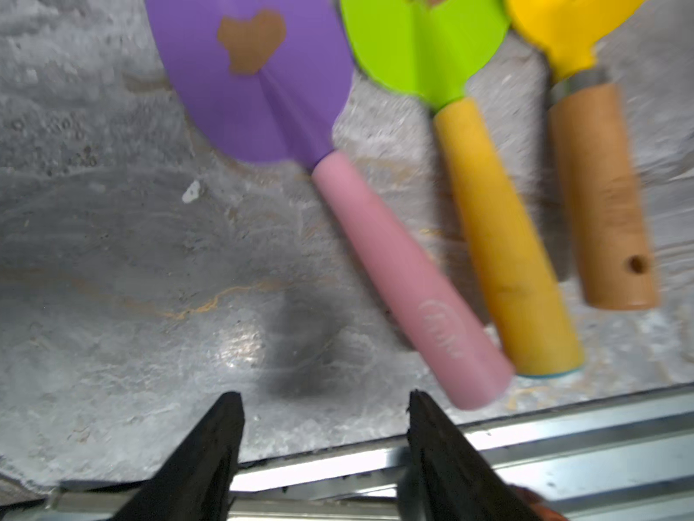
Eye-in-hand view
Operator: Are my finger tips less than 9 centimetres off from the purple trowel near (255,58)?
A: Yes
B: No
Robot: B
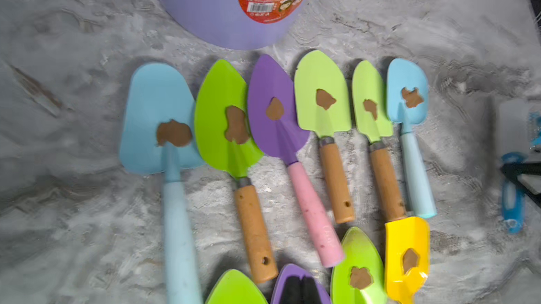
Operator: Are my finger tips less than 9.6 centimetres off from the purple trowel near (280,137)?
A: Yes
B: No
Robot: B
